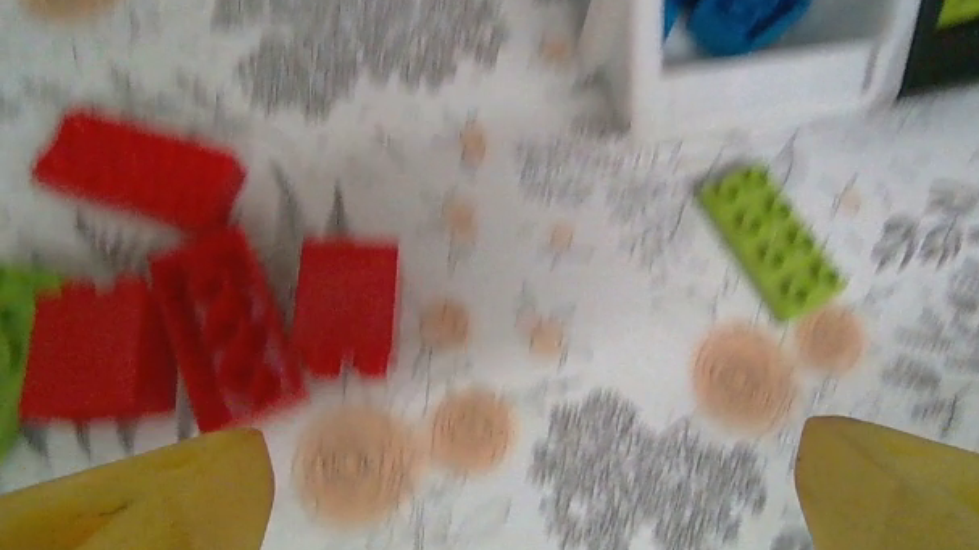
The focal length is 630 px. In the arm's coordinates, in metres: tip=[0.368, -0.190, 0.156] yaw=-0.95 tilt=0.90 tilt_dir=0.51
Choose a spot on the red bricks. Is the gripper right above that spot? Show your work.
Red bricks: at (210, 321)
Going straight down, the gripper lands at: (478, 491)
Error right in the picture ≈ -0.091 m
Error up in the picture ≈ 0.050 m
Picture right, in the arm's axes = (cos(yaw), sin(yaw)) = (cos(-0.95), sin(-0.95)) = (0.582, -0.813)
Picture up, in the arm's axes = (-sin(yaw), cos(yaw)) = (0.813, 0.582)
Move = error right × picture right + error up × picture up = -0.091 × (0.582, -0.813) + 0.050 × (0.813, 0.582) = (-0.012, 0.103) m
New position = tip + move = (0.368, -0.190) + (-0.012, 0.103) = (0.356, -0.087) m
Distance to move = √((-0.012)² + 0.103²) = 0.104 m
Lined up (within 0.02 m)? 0.104 ≥ 0.02, so no
